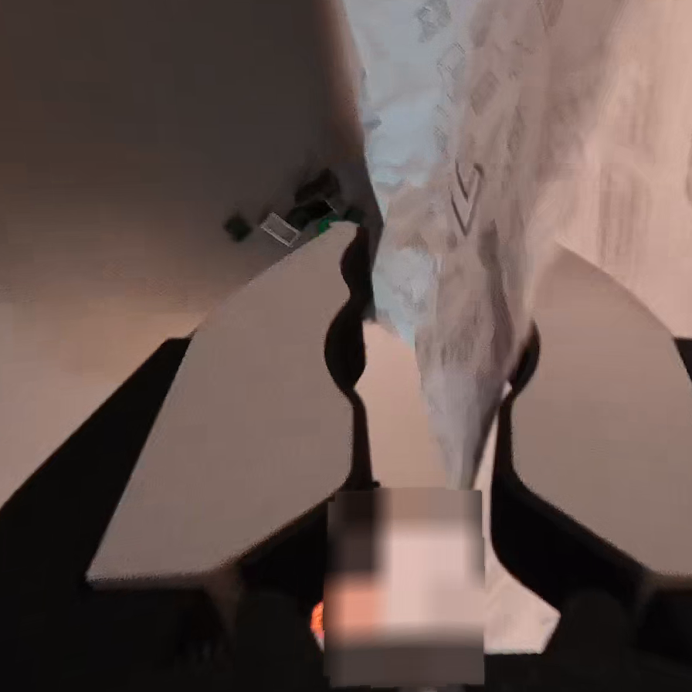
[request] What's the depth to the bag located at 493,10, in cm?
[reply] 8.6
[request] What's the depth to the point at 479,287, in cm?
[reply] 9.3
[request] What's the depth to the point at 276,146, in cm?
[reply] 24.0
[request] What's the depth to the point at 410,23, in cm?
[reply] 14.0
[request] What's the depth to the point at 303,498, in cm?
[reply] 7.4
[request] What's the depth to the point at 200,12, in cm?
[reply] 20.7
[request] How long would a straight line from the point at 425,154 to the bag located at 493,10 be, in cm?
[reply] 4.0
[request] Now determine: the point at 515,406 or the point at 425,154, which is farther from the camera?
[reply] point at 425,154
